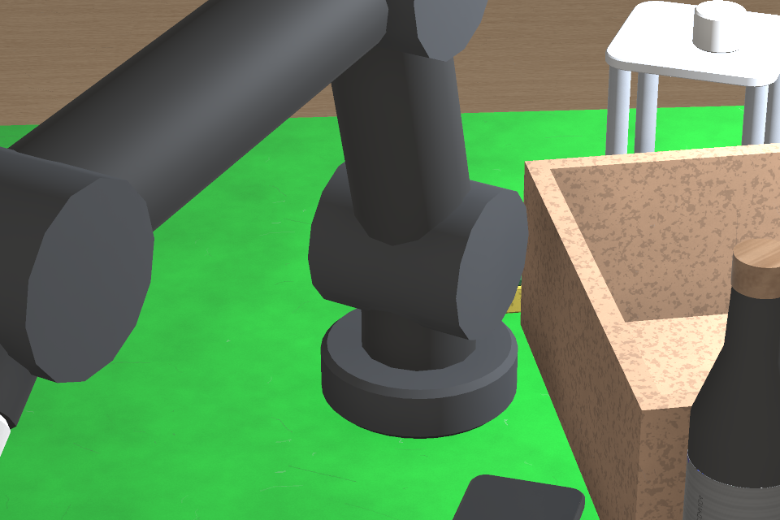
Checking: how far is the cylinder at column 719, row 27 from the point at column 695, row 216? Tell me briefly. About 0.17 m, straight-line.
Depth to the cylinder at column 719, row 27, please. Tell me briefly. Looks like 1.53 m.
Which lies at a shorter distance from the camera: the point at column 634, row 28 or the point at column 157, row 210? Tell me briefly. The point at column 157, row 210, I think.
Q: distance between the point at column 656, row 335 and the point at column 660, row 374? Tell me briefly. About 0.05 m, straight-line.
